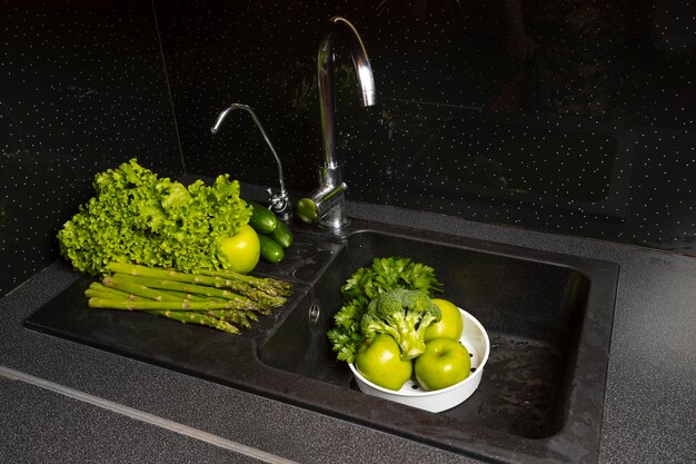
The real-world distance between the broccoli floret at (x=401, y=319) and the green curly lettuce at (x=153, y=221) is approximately 0.4 m.
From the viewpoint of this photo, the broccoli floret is 1.3 m away.
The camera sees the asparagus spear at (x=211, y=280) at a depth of 1.3 m.
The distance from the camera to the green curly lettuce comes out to 1.3 m.
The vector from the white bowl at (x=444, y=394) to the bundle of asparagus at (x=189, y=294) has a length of 0.4 m.
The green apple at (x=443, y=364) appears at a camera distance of 1.2 m.
